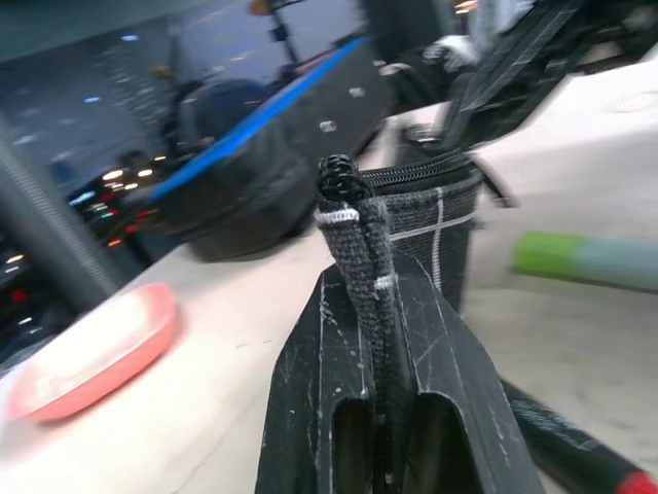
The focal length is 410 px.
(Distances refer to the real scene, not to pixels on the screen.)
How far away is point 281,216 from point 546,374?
0.282 meters

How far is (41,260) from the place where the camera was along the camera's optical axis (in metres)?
0.751

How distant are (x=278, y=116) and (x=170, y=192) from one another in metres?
0.139

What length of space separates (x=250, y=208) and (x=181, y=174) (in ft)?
0.349

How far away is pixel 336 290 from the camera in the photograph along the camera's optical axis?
0.073 m

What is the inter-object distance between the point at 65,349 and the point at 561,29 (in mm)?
431

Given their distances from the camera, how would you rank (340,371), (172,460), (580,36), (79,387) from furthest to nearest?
(79,387)
(172,460)
(580,36)
(340,371)

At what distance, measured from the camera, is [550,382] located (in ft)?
0.563

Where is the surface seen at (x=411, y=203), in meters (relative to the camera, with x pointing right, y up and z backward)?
(0.023, 0.013, -0.113)

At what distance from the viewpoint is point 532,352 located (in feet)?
0.620

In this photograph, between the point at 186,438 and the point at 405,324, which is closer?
the point at 405,324

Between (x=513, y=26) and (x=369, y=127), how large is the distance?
0.392 meters

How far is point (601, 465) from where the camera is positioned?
0.124 m

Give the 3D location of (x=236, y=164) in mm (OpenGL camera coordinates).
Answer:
(-86, 81, -379)

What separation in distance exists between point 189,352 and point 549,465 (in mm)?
271

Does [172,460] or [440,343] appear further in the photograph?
[172,460]

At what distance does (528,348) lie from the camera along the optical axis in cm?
19.2

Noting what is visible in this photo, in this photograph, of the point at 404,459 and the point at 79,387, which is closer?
the point at 404,459

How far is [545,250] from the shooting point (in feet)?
0.747

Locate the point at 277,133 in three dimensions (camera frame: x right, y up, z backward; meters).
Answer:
(-0.053, 0.118, -0.408)

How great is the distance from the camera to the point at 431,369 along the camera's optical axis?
5.8cm

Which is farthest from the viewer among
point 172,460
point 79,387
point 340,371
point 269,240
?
point 269,240

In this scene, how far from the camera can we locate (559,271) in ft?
0.727
